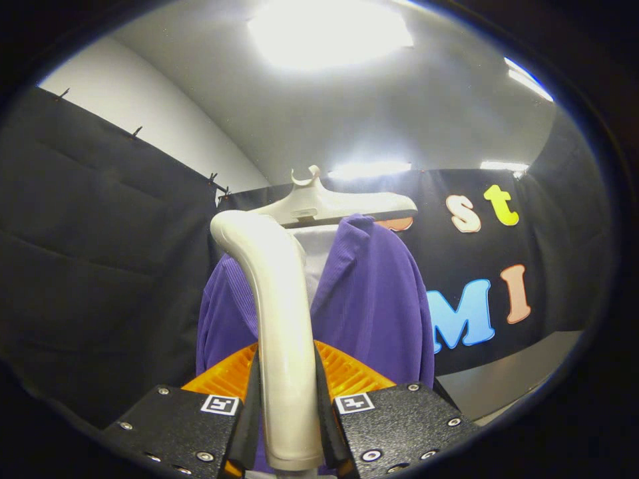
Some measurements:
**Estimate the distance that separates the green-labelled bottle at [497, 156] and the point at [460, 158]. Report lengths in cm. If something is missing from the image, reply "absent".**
absent

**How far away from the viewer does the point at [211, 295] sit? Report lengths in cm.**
33.0 cm

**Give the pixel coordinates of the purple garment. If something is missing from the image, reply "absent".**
[373, 299]

